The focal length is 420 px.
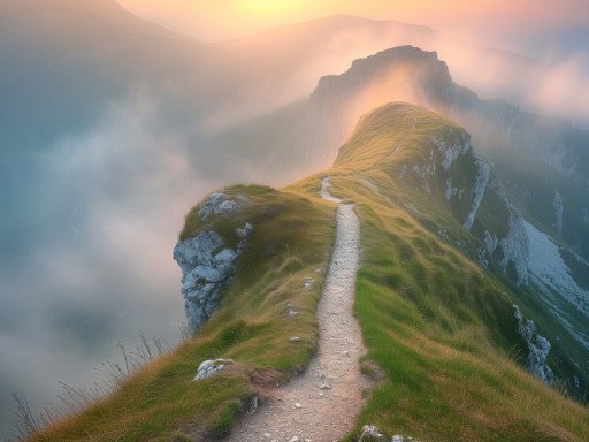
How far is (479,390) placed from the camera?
14.6 m

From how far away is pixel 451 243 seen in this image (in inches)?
2368

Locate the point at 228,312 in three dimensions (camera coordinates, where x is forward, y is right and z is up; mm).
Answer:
(27937, -4250, -6069)

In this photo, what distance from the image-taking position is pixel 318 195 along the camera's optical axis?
52183 mm

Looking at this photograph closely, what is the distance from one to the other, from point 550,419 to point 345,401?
23.7 feet

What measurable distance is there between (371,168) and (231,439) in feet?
220

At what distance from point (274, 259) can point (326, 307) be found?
433 inches

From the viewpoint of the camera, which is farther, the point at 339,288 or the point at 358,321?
the point at 339,288

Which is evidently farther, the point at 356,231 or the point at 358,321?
the point at 356,231

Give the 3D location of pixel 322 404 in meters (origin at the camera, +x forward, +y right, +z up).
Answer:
(13.79, 0.96, -6.15)

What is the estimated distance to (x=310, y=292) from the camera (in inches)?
964

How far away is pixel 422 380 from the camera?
14725mm

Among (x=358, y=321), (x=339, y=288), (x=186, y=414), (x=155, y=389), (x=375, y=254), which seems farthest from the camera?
(x=375, y=254)

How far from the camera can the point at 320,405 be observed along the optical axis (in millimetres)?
13710

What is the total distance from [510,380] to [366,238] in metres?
19.7

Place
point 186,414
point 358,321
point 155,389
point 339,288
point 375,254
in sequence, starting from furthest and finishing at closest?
point 375,254 → point 339,288 → point 358,321 → point 155,389 → point 186,414

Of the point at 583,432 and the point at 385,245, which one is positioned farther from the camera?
the point at 385,245

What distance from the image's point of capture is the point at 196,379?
14905 mm

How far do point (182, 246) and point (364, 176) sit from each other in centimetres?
3609

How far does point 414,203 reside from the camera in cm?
6780

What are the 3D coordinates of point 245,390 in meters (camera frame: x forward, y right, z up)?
(13.32, -1.51, -5.40)

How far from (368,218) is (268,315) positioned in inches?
882

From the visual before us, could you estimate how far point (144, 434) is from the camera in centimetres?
1131
